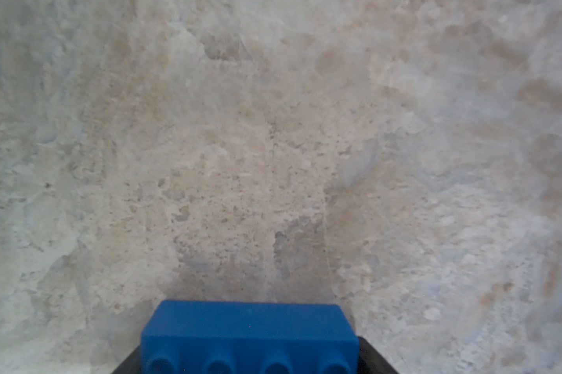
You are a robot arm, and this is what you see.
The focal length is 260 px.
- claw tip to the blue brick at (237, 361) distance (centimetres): 2.4
